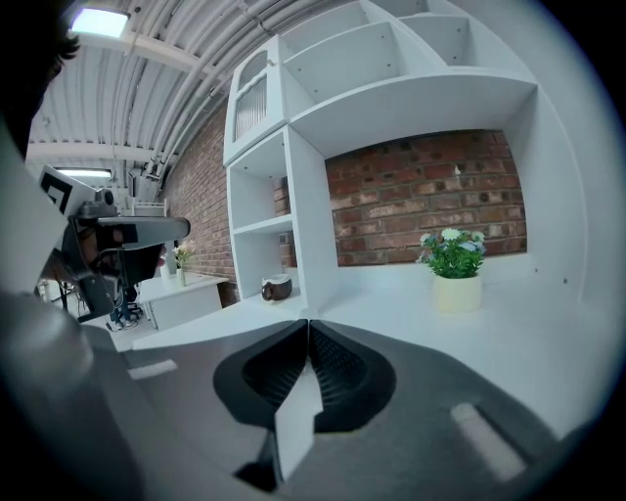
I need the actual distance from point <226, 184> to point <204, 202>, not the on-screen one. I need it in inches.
Roughly 16.2 inches

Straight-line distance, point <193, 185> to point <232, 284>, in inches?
Roughly 49.5 inches

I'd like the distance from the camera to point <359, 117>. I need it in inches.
Roughly 12.1 inches

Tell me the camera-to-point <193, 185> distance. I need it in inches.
Roughly 53.0 inches

